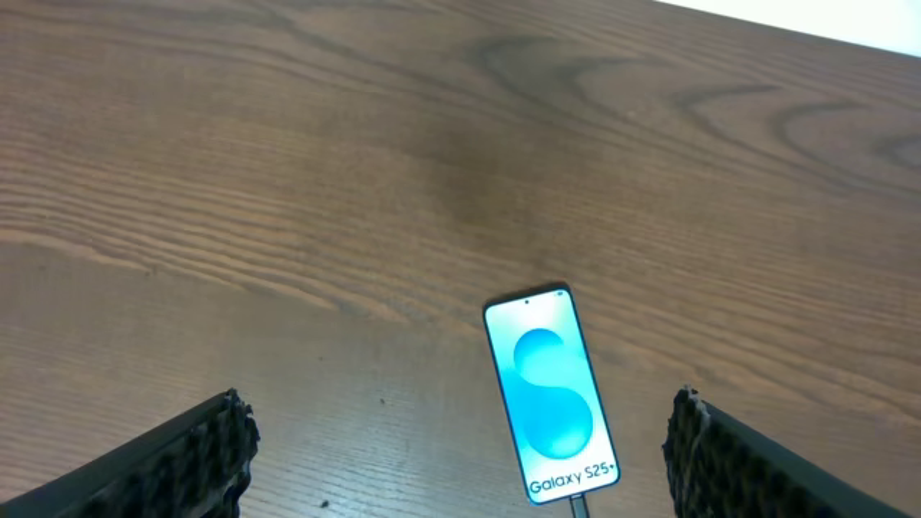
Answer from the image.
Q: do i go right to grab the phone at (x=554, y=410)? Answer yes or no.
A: Yes
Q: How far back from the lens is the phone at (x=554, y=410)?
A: Around 37 cm.
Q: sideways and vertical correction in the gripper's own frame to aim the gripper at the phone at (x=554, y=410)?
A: Right: 7 cm and down: 20 cm.
